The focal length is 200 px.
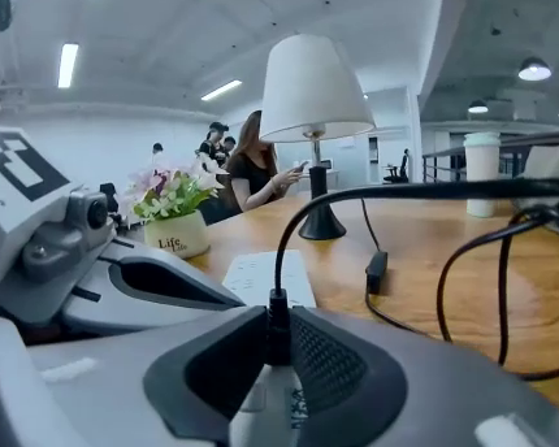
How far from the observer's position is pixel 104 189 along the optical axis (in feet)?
10.929

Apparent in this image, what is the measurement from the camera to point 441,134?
13.712 ft

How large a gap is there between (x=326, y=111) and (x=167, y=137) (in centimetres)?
551.3

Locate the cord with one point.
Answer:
[436,190]

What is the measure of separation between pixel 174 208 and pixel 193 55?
15.602 ft

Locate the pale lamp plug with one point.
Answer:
[264, 424]

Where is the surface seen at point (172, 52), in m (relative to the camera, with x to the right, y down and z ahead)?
(-2.184, -3.426, 2.838)

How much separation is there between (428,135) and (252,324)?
6.395 metres

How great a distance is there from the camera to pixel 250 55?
11.032 ft

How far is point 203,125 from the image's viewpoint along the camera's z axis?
509.0 centimetres

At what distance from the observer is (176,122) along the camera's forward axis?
450.0cm

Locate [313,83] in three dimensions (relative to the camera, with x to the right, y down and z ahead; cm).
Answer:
(5.0, -20.1, 24.1)

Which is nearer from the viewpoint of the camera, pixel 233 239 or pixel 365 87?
pixel 233 239

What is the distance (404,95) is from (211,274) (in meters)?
4.712

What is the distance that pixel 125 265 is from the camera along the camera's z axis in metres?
0.101

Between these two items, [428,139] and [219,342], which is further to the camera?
[428,139]

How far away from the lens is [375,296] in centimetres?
18.7

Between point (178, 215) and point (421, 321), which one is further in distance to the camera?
point (178, 215)

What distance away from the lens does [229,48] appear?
3.083 meters
